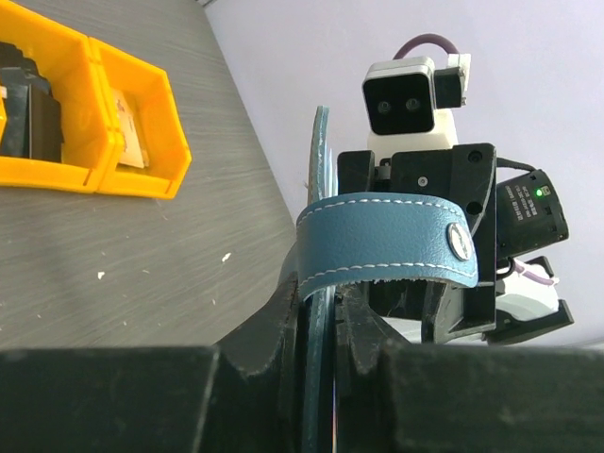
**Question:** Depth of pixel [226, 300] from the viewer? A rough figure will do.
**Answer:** 649 mm

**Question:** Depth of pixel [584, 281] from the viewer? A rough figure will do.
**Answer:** 751 mm

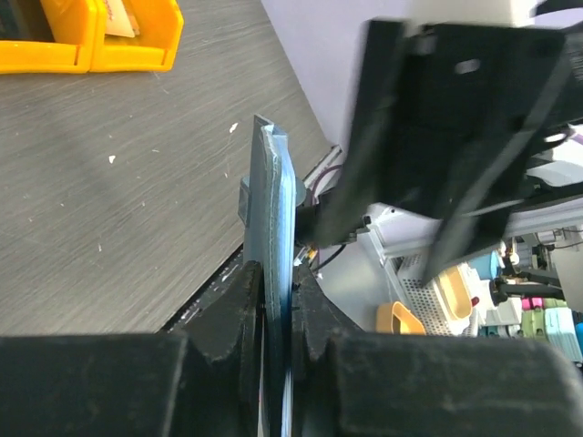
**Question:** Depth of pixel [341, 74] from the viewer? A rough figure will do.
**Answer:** 821 mm

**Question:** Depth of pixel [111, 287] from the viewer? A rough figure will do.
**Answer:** 411 mm

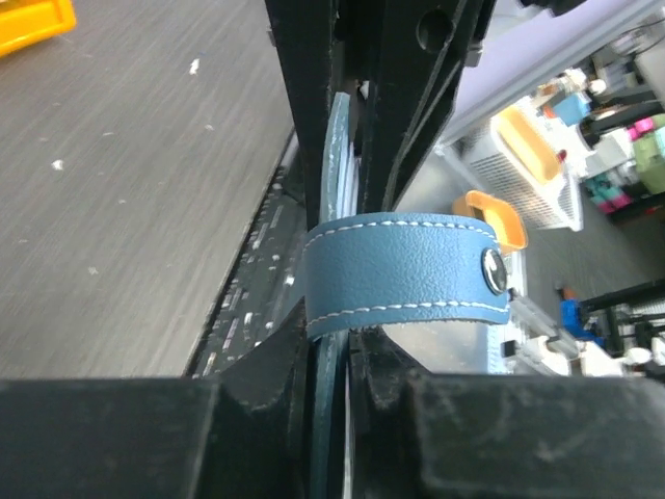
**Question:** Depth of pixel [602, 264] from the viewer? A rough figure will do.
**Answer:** 4306 mm

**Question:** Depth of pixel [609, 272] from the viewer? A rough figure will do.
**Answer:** 4370 mm

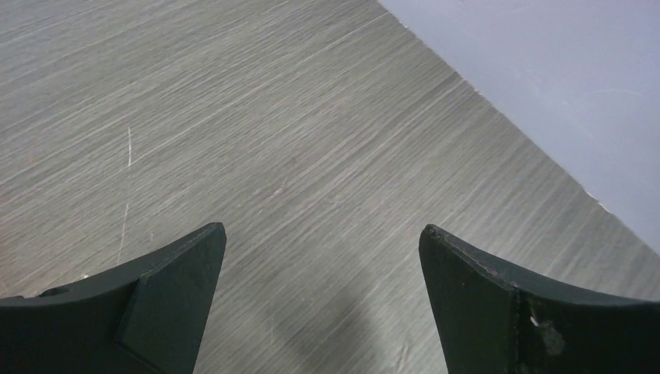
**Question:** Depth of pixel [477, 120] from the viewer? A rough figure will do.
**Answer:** 260 mm

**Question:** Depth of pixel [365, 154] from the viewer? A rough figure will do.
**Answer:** 232 mm

